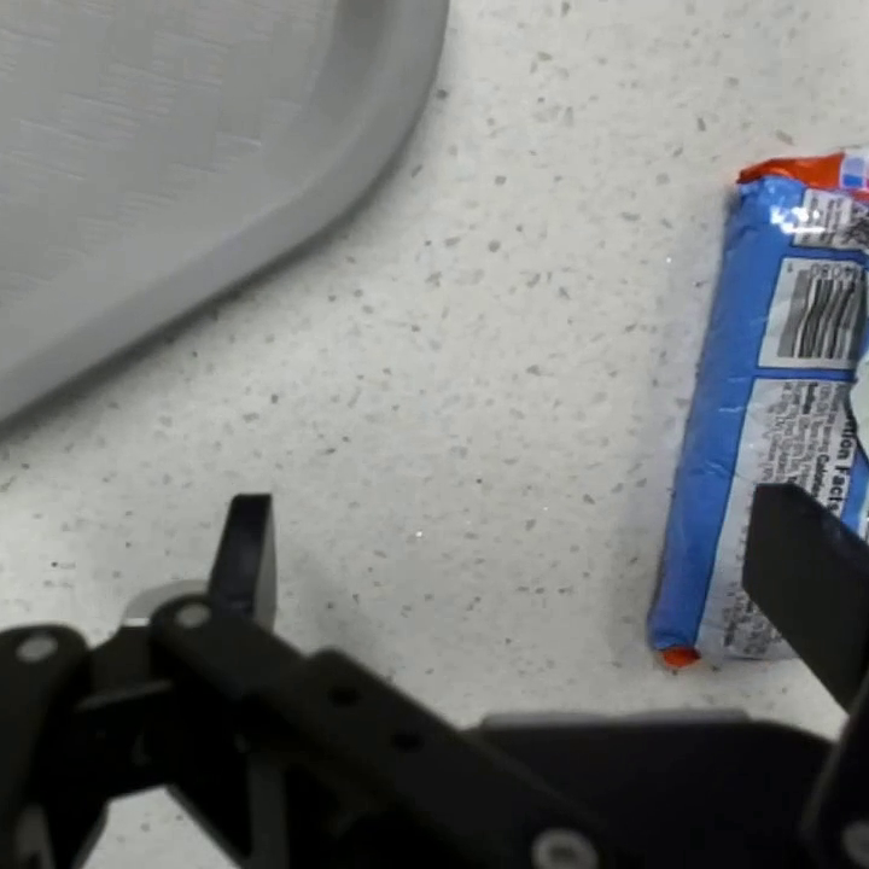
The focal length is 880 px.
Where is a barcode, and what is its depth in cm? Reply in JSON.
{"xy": [823, 321], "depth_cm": 18.7}
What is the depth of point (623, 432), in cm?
21.4
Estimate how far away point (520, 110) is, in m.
0.189
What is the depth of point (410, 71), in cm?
16.9
